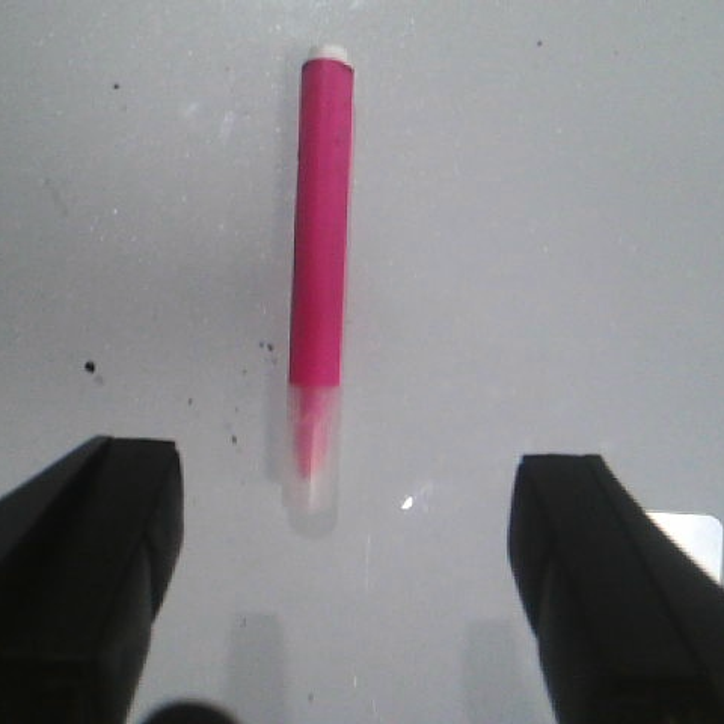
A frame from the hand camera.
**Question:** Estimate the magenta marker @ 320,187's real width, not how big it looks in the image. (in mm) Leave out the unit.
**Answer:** 16

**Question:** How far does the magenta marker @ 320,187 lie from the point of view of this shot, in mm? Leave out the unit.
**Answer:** 222

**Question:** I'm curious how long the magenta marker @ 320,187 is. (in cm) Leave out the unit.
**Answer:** 14.2

